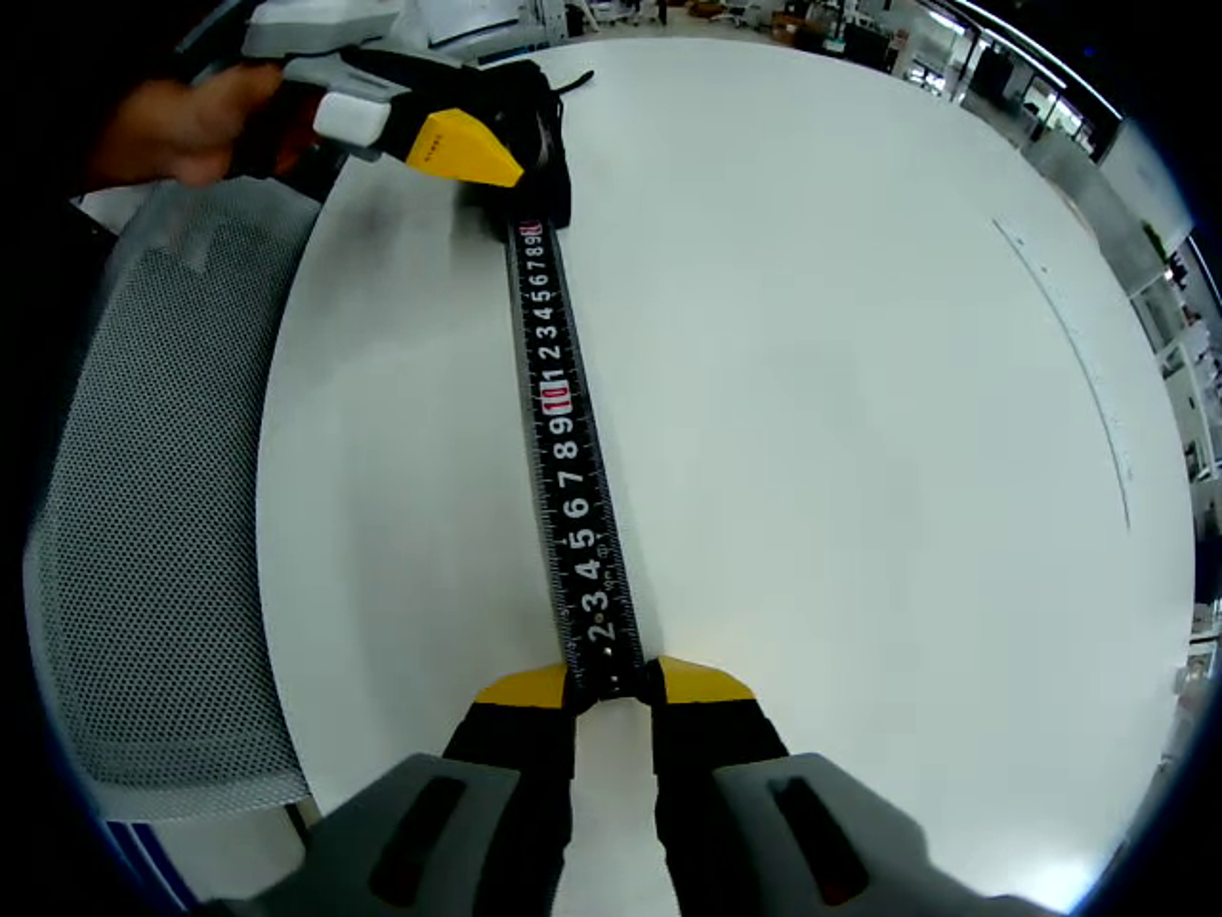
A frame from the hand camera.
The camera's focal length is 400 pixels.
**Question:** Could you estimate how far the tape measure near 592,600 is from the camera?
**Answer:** 0.116 metres.

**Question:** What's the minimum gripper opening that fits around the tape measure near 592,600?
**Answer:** 0.022 metres.

